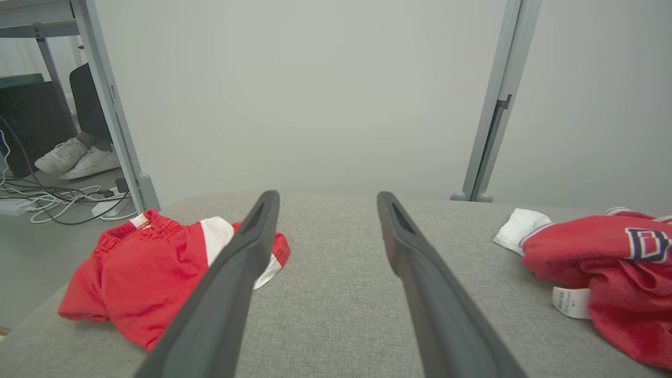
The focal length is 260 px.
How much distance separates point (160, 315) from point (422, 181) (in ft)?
2.096

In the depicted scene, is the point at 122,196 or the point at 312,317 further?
the point at 122,196

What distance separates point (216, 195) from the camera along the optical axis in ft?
1.533

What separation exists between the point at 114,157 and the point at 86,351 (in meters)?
1.498

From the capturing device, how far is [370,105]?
634 mm

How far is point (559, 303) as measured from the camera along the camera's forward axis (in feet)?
0.722

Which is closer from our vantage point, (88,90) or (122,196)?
(122,196)

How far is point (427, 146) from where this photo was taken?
2.172 feet

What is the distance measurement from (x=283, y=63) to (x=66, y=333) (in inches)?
23.27

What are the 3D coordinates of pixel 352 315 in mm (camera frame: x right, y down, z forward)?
(14, 117, 223)

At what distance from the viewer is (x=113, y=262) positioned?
22.0cm

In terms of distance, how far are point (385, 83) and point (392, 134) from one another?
0.126 m

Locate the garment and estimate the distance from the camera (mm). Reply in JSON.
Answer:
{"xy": [615, 262], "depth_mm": 195}

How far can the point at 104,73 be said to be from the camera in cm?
68.6

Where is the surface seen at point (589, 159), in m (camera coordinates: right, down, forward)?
(0.645, -0.055, 0.631)

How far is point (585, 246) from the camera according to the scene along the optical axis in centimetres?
20.9

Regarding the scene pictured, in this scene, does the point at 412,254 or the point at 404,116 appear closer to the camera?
the point at 412,254

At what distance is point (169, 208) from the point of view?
43.4cm
